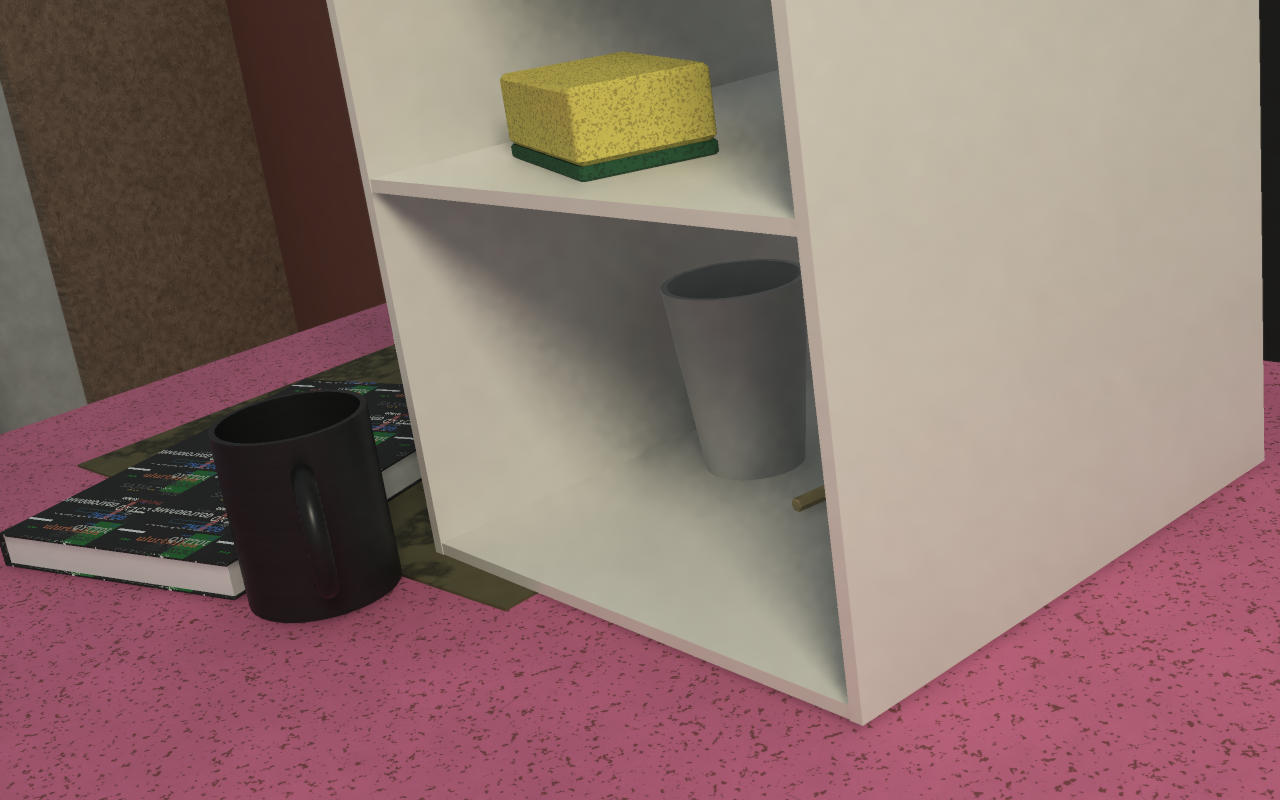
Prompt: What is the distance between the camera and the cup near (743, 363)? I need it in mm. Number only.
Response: 726

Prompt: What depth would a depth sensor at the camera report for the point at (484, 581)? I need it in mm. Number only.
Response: 699

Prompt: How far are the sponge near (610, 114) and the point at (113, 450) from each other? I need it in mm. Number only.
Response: 508

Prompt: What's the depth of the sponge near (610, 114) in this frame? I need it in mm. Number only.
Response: 593

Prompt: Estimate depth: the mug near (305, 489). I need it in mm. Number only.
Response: 639

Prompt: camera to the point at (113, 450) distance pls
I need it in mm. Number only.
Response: 965

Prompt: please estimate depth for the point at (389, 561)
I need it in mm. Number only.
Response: 702

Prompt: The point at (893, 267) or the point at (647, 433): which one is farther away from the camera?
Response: point at (647, 433)

